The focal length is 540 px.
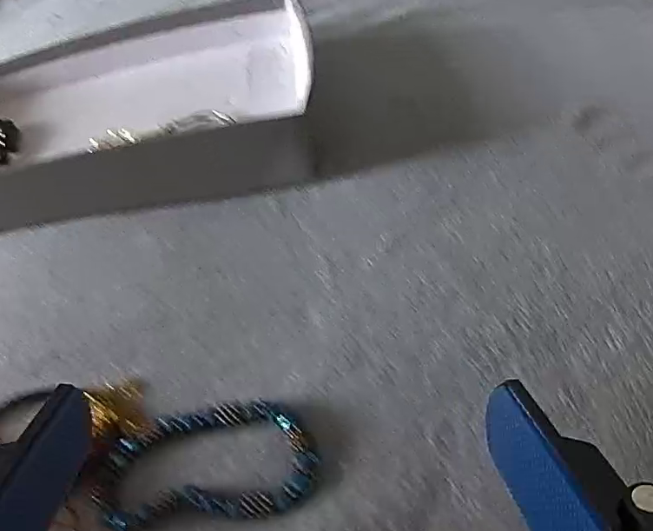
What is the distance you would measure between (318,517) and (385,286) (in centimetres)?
8.7

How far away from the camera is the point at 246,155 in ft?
0.734

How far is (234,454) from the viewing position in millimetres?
154

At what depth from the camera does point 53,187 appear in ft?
0.736

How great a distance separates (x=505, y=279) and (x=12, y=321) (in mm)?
200

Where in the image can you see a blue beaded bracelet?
(221,470)

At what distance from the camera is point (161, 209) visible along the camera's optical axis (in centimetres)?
24.0

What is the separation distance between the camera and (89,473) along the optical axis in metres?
0.149

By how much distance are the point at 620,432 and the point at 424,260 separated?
9.6 centimetres

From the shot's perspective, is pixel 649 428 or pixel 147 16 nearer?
pixel 649 428

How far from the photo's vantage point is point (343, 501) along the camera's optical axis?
0.140 m

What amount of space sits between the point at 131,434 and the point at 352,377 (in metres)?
0.074

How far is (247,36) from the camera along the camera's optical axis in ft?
1.187

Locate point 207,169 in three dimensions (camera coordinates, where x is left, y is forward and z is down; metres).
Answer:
(0.052, 0.227, -0.042)

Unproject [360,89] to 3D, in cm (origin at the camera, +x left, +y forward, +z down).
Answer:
(-2.1, 30.0, -10.2)

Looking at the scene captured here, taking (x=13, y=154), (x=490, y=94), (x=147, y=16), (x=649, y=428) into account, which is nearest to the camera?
(x=649, y=428)

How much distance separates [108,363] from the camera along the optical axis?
0.594 ft

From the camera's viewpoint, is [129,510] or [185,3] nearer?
[129,510]
